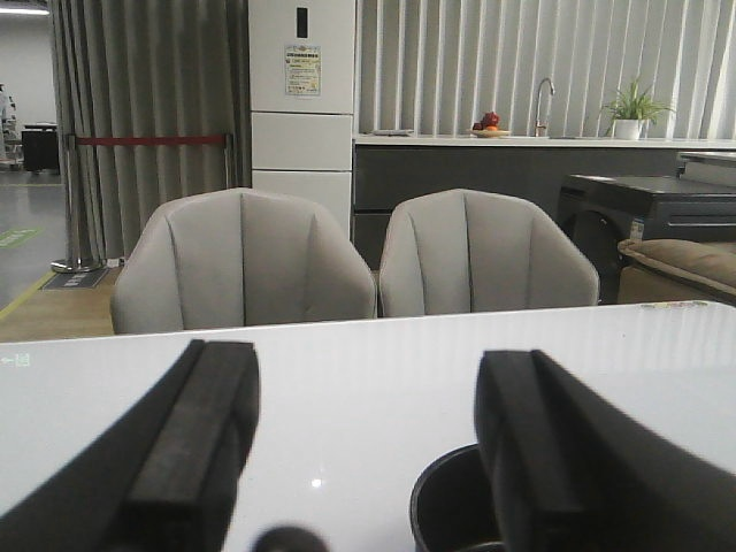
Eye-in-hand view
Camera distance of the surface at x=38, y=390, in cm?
66.4
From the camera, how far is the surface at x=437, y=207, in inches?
49.7
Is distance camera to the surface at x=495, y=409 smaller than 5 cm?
No.
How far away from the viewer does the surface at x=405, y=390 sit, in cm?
69.1
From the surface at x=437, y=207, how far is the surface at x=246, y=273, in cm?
44.2
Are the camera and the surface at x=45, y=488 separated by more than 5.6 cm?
Yes.
